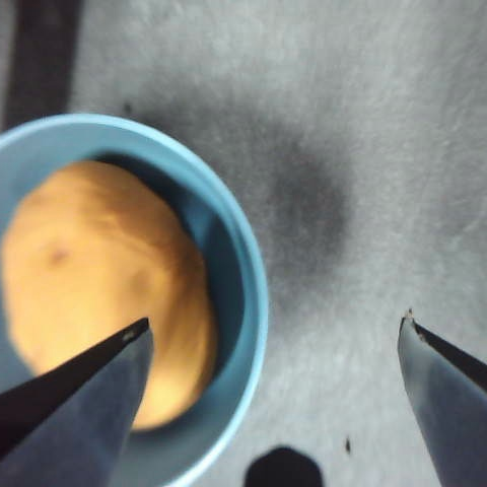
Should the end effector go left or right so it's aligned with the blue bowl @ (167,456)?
left
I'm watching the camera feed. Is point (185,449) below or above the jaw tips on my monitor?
below
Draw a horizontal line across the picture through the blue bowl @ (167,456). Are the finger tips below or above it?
above
